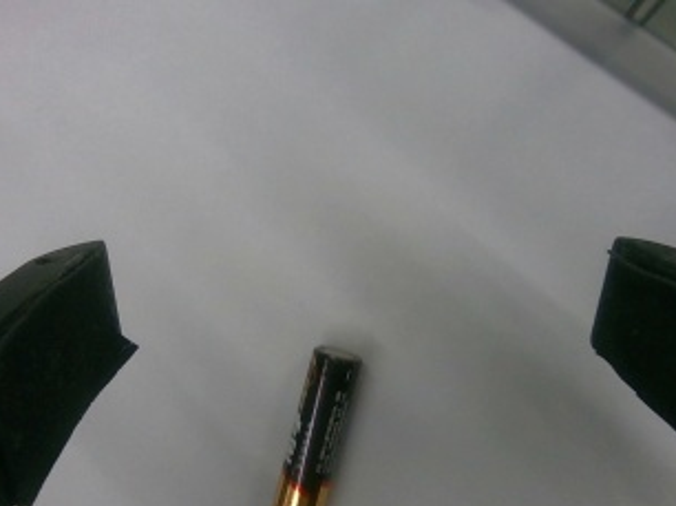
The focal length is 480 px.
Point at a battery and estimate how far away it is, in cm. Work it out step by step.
Location: (317, 436)
Edges: (295, 436), (342, 448)
Apparent size = sqrt((342 - 295)^2 + (448 - 436)^2) = 49 px
Actual size: about 1.3 cm
Depth = focal length * actual size / apparent size = 480 * 1.3 / 49 = 12.7 cm
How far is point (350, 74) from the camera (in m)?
0.141
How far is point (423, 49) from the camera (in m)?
0.137
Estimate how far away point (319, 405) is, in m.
0.128
